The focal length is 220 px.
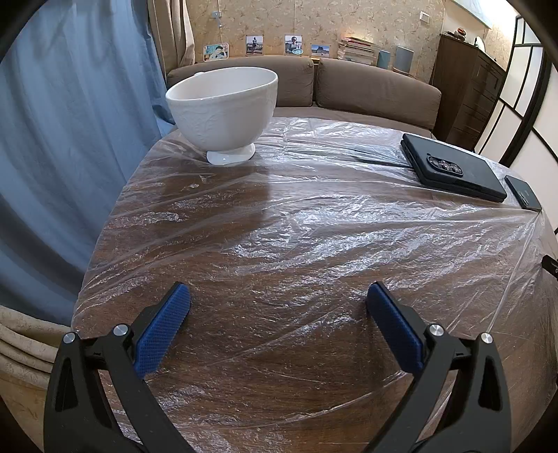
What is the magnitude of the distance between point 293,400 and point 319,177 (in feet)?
0.502

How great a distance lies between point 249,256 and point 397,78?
1.531 metres

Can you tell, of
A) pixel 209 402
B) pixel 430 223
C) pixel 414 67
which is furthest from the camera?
pixel 414 67

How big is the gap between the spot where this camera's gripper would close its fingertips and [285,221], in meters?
0.041

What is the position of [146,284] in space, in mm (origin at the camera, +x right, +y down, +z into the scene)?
(-82, 36, 113)

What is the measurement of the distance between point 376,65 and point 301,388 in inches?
69.23

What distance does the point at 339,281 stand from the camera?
11.7 centimetres

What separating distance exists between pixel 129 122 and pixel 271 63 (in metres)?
0.858

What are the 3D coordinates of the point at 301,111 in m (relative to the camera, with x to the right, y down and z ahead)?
(0.148, -0.716, 1.177)

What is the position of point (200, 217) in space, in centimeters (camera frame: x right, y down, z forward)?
(-5.3, -0.7, 14.2)

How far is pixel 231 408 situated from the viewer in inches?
3.01

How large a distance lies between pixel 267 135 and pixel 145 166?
12.9cm

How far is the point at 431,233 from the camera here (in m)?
0.134

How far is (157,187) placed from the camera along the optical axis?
161 mm

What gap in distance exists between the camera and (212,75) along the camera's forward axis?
148 mm

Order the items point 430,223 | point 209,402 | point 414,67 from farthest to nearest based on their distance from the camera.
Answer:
point 414,67 → point 430,223 → point 209,402

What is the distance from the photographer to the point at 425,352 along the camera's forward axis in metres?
0.054

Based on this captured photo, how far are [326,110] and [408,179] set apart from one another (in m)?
1.271

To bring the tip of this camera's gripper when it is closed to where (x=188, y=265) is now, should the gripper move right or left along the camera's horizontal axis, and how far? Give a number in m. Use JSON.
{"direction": "left", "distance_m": 0.054}

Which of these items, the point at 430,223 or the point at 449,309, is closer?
the point at 449,309

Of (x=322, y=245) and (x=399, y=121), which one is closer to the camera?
(x=322, y=245)

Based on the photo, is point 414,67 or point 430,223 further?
point 414,67

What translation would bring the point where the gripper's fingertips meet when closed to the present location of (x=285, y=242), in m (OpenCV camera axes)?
(0.005, -0.026, 0.001)

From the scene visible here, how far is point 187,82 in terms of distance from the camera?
13.8 cm

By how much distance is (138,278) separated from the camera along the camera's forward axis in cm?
11.5

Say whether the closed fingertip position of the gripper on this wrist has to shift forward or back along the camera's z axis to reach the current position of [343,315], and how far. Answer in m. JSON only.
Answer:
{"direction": "back", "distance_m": 0.025}

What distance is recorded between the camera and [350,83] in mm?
1060
